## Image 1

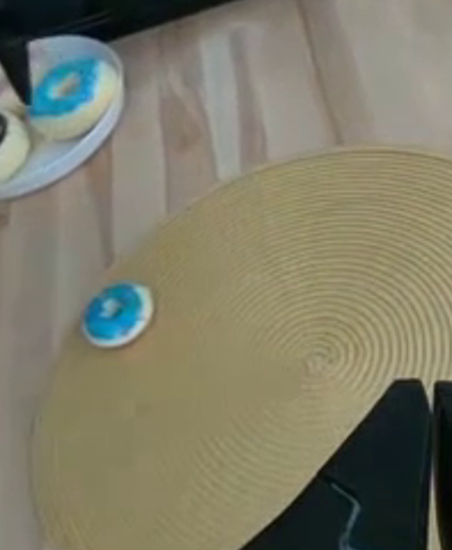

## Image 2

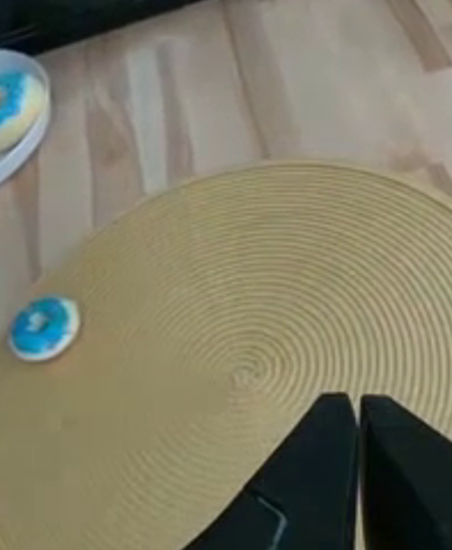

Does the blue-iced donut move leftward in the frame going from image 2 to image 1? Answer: No.
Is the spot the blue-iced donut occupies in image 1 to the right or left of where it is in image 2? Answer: Right.
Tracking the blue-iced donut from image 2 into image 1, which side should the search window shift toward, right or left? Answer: Right.
